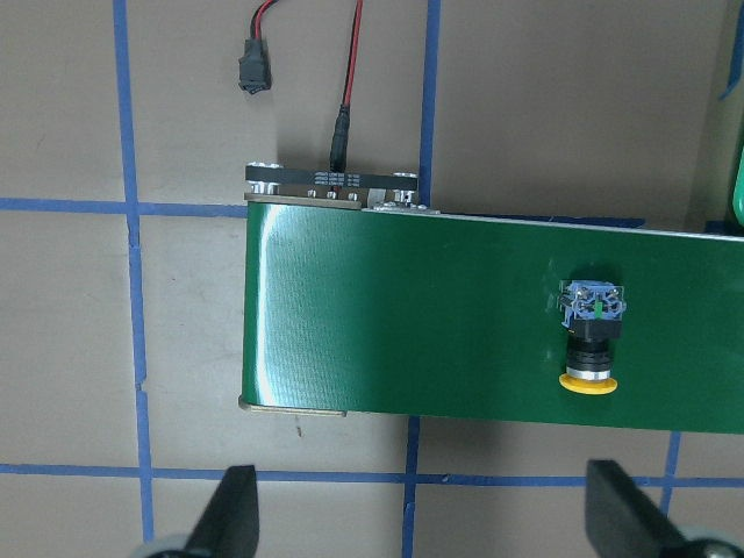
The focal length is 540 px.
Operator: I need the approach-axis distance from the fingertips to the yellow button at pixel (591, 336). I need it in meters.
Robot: 0.219 meters along the approach axis.
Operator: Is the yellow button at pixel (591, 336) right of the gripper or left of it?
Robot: It's right for the yellow button at pixel (591, 336).
